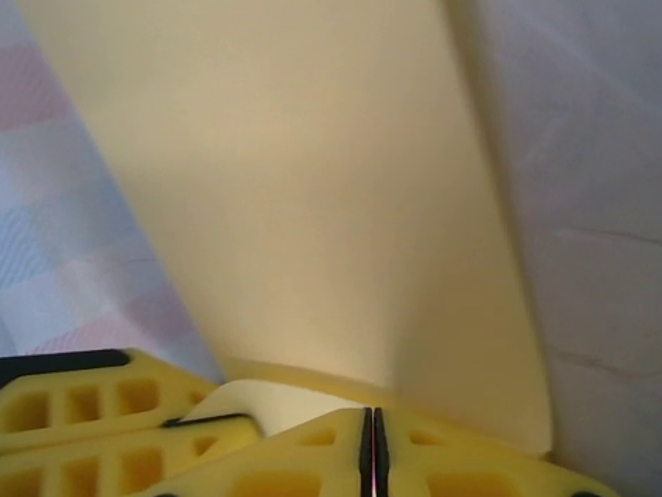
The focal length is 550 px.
Estimate depth: pixel column 287, row 461. Reply in plain English. Along the camera's viewing axis, pixel column 287, row 461 is 7.2cm out.
Is pixel column 370, row 76 less than 10cm away from where the picture was taken? True or false? True
Of pixel column 114, row 433 and the paper near column 301, row 143, which has the smaller depth? Reply in plain English. In the comparison between pixel column 114, row 433 and the paper near column 301, row 143, the closer to the camera is the paper near column 301, row 143.
